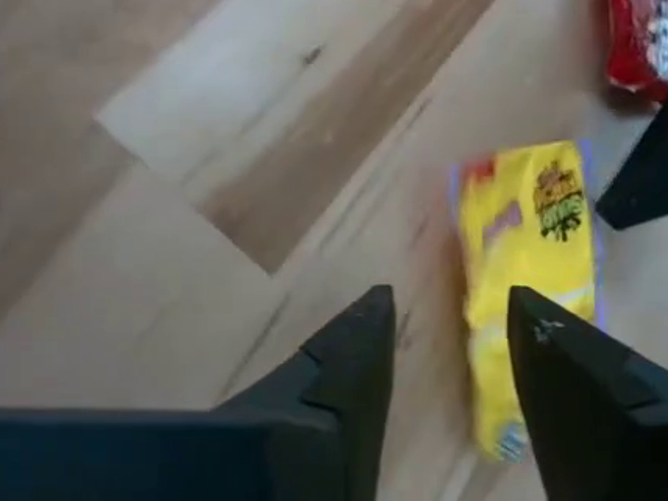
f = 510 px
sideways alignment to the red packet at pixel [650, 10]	right by 7.5 cm
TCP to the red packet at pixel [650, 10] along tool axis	9.8 cm
